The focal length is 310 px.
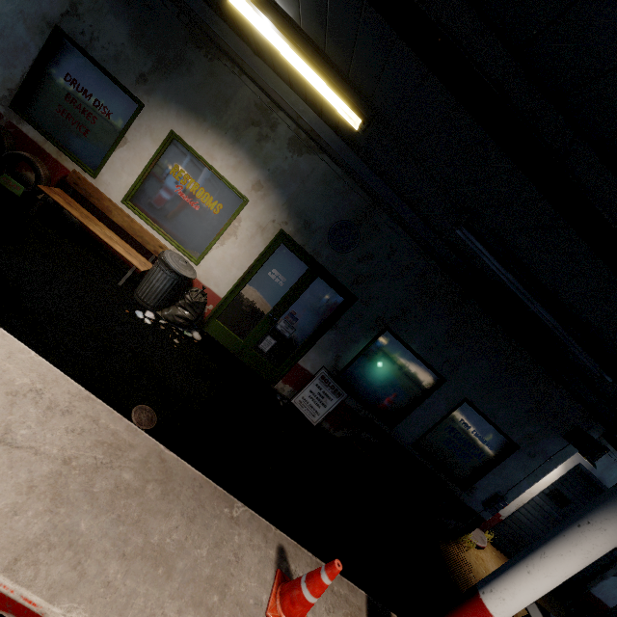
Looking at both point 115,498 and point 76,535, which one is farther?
point 115,498

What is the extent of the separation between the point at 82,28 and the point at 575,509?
15.0m

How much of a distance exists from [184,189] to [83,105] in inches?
83.3

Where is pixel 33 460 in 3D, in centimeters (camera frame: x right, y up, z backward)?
(-212, -117, -237)

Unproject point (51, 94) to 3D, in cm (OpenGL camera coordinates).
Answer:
(-439, 364, -527)

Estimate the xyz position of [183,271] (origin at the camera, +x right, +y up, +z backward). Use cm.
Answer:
(-213, 63, -527)

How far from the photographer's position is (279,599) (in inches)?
112

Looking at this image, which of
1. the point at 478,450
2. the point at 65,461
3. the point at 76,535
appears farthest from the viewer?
the point at 478,450

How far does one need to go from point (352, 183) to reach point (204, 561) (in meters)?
5.46

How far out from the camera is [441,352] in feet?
20.2

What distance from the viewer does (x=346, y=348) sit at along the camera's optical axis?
243 inches

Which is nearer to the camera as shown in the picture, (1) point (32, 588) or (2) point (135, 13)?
(1) point (32, 588)

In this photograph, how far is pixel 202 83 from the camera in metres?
5.13

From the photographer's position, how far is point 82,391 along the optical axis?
122 inches

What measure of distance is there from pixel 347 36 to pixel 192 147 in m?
3.62

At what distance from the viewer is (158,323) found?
5.28m

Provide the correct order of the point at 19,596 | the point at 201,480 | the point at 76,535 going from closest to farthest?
the point at 19,596
the point at 76,535
the point at 201,480

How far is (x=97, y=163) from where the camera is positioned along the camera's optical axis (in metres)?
5.51

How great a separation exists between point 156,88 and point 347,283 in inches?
183

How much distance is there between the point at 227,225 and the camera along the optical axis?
563 cm

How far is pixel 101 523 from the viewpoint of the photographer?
2369 mm

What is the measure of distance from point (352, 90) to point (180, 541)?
15.3 feet
